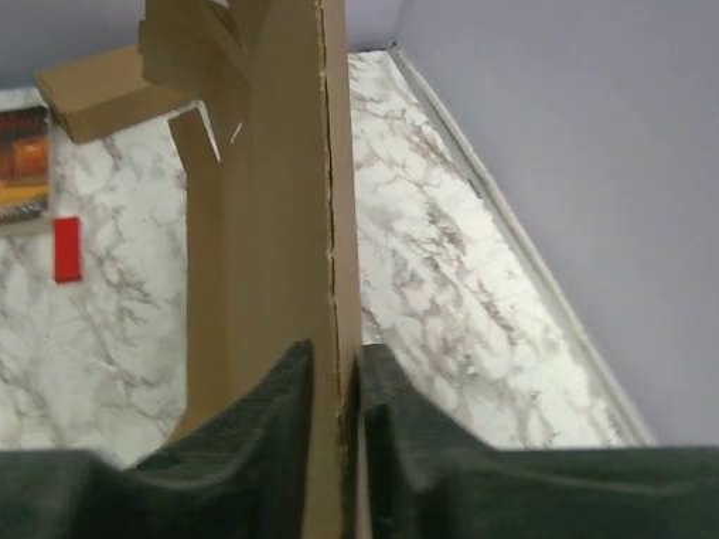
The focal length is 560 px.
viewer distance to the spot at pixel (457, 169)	855 millimetres.
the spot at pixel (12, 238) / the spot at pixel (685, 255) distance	759 millimetres.
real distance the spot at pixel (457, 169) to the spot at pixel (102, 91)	512 millimetres.
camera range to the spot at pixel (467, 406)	639 millimetres.
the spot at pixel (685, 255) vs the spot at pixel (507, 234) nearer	The spot at pixel (685, 255).
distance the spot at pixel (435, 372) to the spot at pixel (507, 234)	256 millimetres.
